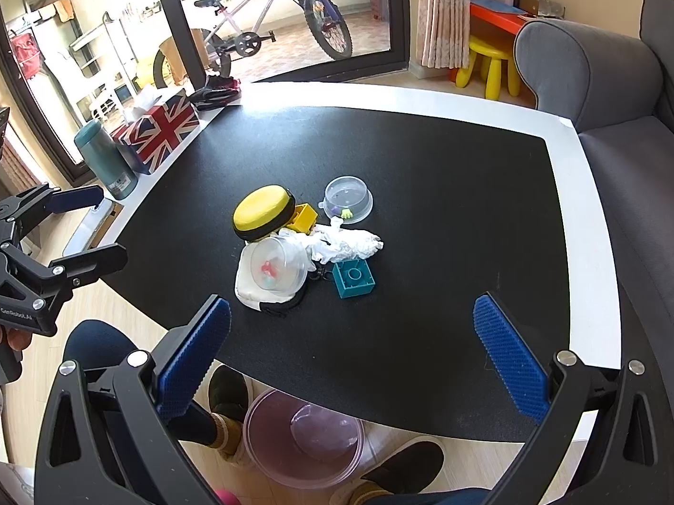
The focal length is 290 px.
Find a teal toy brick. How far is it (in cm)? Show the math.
Position in the image: (354, 278)
Opposite edges: (347, 260), (358, 295)
Size in the image = sqrt((358 - 347)**2 + (295 - 260)**2) = 37 px
True size ~ 3.6 cm
Depth = focal length * true size / size in the image = 290 * 3.6 / 37 = 28.2 cm
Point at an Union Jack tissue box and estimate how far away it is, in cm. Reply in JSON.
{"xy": [160, 130], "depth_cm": 45.7}
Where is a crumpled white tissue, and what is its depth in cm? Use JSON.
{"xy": [345, 242], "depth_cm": 27.7}
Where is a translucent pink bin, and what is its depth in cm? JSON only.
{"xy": [302, 436], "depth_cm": 52.7}
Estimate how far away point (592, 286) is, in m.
0.245
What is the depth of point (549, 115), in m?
0.445
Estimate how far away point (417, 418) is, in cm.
20.4
